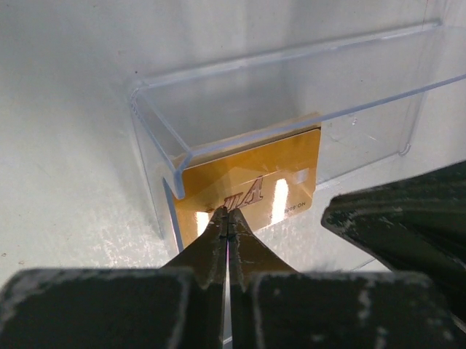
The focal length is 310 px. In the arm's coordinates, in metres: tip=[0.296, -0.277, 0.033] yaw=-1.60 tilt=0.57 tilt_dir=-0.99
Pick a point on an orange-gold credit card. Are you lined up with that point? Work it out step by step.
Orange-gold credit card: at (258, 181)
Spot straight below the gripper: (208, 189)
Error right in the picture ~ 0.020 m
Error up in the picture ~ 0.011 m
Picture right, in the arm's axes = (cos(yaw), sin(yaw)) = (cos(-1.60), sin(-1.60)) = (-0.029, -1.000)
Picture up, in the arm's axes = (-sin(yaw), cos(yaw)) = (1.000, -0.029)
Move = error right * picture right + error up * picture up = 0.020 * (-0.029, -1.000) + 0.011 * (1.000, -0.029) = (0.010, -0.020) m
Target = tip + move = (0.296, -0.277) + (0.010, -0.020) = (0.306, -0.297) m
Distance to move = sqrt(0.010**2 + (-0.020)**2) = 0.022 m
Lined up (within 0.02 m)? 0.022 >= 0.02, so no
